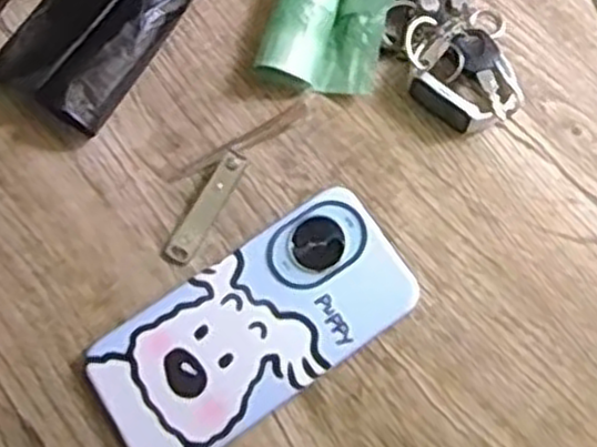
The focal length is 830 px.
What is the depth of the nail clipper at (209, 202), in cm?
45.2
